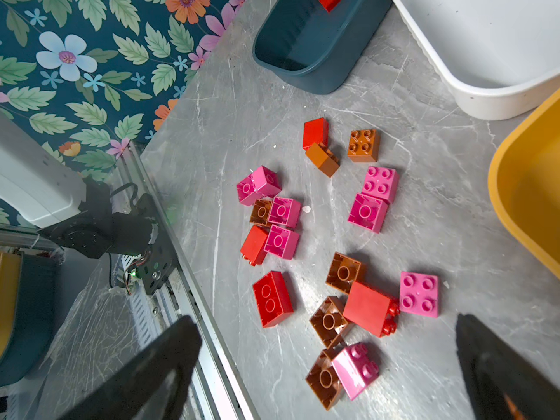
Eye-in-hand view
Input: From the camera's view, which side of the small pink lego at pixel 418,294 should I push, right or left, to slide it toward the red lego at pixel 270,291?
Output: right
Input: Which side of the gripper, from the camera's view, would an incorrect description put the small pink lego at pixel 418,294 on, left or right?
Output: left
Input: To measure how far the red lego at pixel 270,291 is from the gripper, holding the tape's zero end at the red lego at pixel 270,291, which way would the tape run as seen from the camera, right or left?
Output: right
